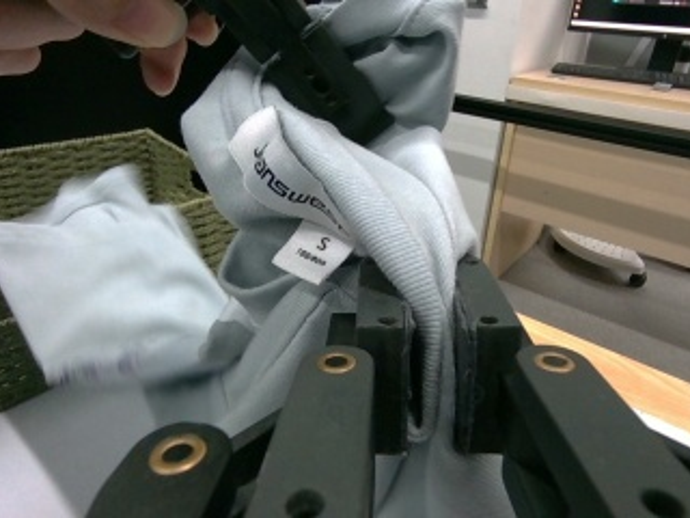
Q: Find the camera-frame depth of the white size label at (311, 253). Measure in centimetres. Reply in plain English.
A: It's 13 cm away.
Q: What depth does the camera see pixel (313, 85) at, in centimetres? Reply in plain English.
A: Maybe 15 cm.
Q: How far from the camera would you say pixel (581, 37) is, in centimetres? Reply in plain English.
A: Somewhere near 165 cm.
